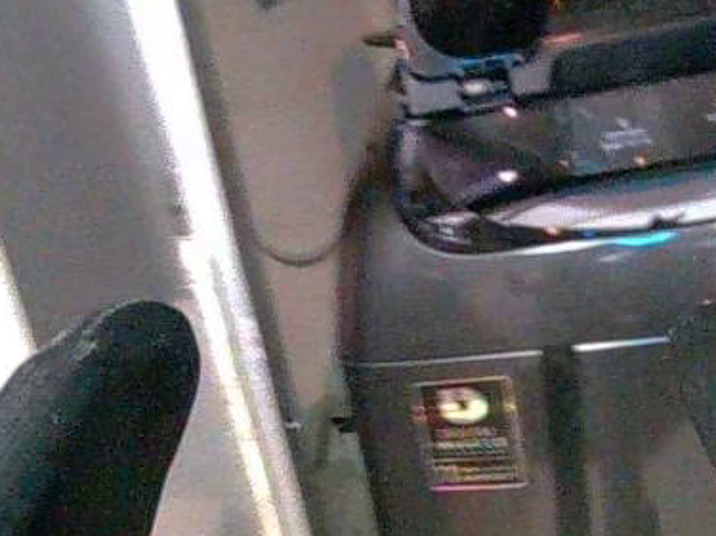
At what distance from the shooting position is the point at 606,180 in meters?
0.671

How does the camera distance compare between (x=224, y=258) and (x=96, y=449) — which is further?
(x=224, y=258)

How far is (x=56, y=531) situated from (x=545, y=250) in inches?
12.01

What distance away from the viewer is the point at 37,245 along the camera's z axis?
0.250 m

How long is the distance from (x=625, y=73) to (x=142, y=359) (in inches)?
25.37

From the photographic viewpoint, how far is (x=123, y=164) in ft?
1.005

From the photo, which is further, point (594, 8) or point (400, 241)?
point (594, 8)

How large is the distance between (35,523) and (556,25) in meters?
0.668

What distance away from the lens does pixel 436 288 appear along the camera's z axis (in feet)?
1.197

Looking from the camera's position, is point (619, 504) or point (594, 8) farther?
point (594, 8)

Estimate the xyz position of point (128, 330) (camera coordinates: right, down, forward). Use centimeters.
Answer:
(-2.6, 0.7, 8.8)

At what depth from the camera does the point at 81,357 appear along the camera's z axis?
8.0cm

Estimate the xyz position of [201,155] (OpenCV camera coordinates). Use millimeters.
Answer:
(-67, -49, 334)

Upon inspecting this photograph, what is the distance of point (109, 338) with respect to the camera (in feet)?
0.277

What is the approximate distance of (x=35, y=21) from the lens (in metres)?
0.265

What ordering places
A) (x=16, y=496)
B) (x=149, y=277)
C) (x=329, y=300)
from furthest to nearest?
(x=329, y=300) → (x=149, y=277) → (x=16, y=496)

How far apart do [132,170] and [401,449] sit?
18.7cm

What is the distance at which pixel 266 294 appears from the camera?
38.3cm

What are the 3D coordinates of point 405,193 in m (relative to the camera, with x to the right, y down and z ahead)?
(0.025, -0.039, 0.405)

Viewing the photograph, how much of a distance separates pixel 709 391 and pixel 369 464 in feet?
1.037

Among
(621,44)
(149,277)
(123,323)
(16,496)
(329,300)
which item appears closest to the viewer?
(16,496)

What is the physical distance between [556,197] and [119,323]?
2.045 feet

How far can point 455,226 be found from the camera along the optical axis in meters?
0.379
